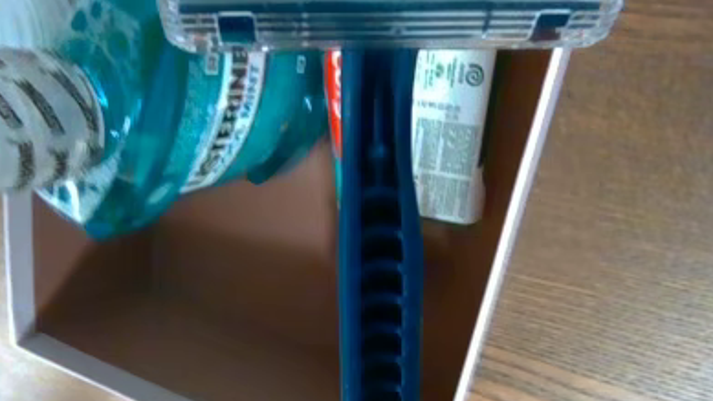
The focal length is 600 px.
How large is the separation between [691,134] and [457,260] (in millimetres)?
107

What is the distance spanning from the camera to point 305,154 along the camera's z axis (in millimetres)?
275

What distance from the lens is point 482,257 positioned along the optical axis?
267 millimetres

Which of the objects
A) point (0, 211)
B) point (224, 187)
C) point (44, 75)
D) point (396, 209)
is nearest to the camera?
point (396, 209)

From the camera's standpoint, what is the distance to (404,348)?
0.262 ft

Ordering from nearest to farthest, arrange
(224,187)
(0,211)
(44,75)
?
(44,75)
(224,187)
(0,211)

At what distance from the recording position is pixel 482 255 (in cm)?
26.7

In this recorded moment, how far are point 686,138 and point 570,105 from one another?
1.79 inches

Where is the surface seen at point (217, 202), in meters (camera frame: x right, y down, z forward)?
(-0.072, 0.001, 0.310)

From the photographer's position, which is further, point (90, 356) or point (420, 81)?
point (90, 356)

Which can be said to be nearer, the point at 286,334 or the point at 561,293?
the point at 561,293

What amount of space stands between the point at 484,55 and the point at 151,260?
0.697ft

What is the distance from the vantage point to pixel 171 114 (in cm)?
16.4

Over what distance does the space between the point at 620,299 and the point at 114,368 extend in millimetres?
221

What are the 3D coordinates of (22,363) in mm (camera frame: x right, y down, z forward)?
(-228, 112, 398)

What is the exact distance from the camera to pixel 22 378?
401 mm

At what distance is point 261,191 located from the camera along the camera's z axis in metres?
0.300

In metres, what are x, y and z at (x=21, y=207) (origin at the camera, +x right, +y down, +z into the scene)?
(-0.138, 0.003, 0.244)

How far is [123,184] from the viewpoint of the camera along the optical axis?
0.546 feet

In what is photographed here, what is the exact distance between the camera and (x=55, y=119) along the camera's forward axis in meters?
0.133

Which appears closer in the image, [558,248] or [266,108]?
[266,108]

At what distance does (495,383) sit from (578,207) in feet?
0.306

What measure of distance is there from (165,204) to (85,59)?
0.053 m
